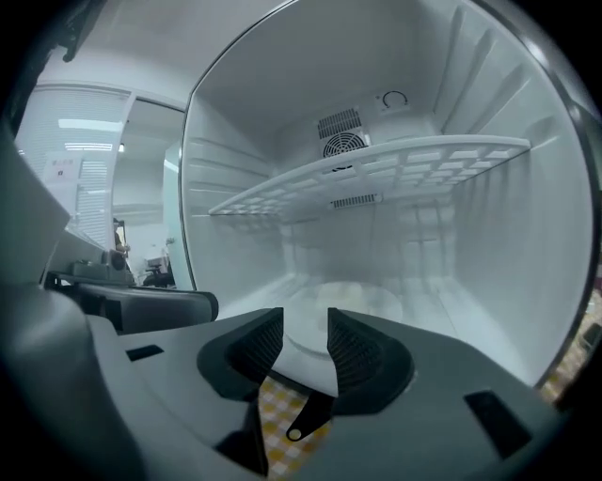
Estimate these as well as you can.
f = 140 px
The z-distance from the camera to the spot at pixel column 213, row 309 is 9 centimetres.
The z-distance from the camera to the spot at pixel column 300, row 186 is 14 centimetres.
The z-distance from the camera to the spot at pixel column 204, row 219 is 19 centimetres.
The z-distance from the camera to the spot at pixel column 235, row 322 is 7 centimetres.
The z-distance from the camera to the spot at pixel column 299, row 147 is 29 centimetres.
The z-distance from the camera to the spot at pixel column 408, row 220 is 21 centimetres.
